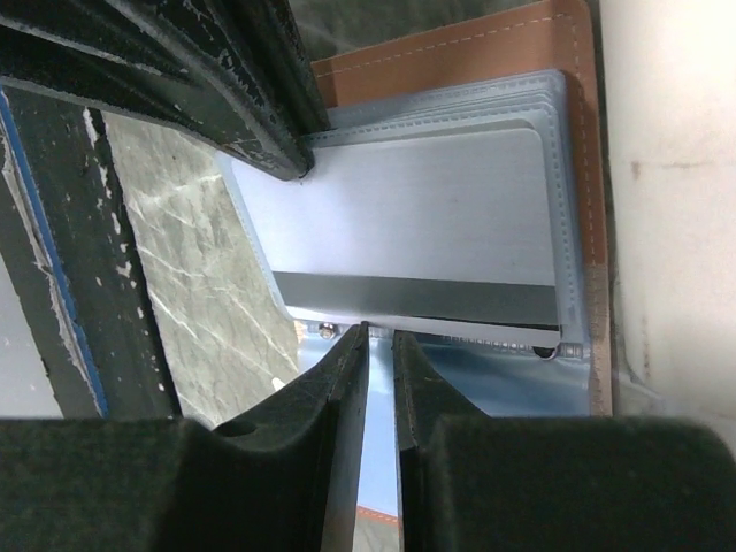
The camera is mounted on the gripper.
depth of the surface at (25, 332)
Roughly 31.1 centimeters
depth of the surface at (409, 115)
Roughly 12.0 centimeters
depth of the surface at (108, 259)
Roughly 23.6 centimeters
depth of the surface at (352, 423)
Roughly 9.9 centimeters
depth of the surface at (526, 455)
Roughly 3.1 centimeters
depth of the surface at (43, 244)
Roughly 25.8 centimeters
